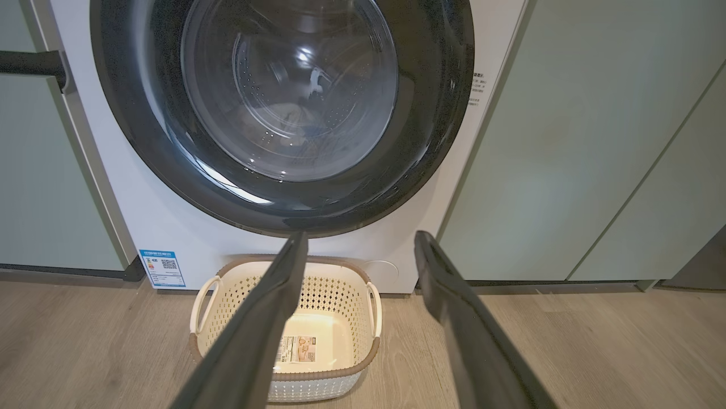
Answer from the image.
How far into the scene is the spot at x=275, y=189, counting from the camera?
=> Maybe 0.466 m.
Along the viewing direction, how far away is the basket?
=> It's about 0.609 m away.
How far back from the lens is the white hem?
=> No white hem in view, so I can't say.
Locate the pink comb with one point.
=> I can't spot any pink comb.
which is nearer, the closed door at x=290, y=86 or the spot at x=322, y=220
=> It's the closed door at x=290, y=86.
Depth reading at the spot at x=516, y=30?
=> 0.368 m or so.
